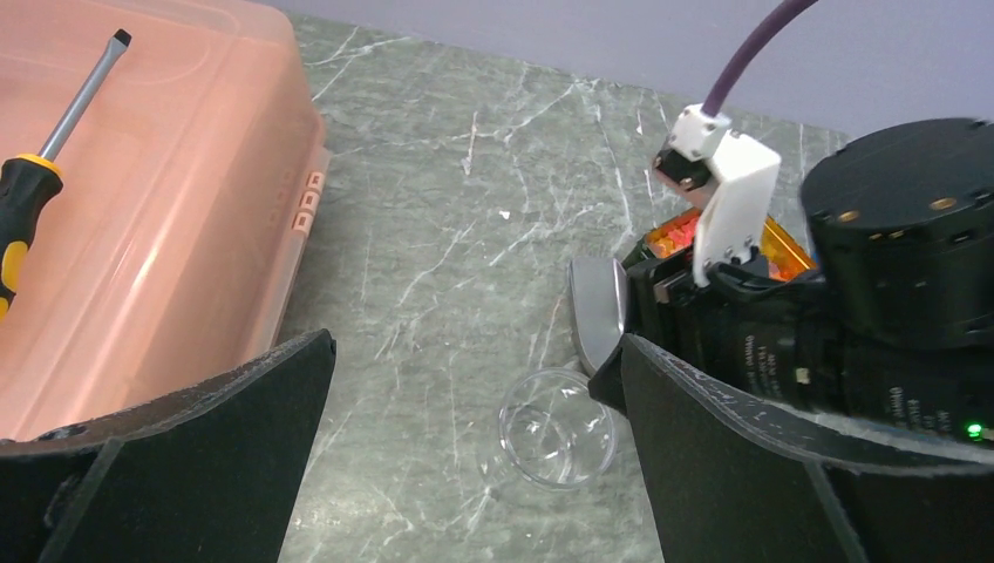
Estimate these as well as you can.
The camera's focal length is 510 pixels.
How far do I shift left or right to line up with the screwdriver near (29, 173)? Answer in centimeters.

Left: 19.8 cm

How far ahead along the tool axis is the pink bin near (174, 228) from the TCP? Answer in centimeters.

9.7 cm

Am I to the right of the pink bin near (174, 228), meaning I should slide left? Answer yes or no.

Yes

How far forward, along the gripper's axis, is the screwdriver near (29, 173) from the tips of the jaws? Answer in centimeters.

9.3 cm

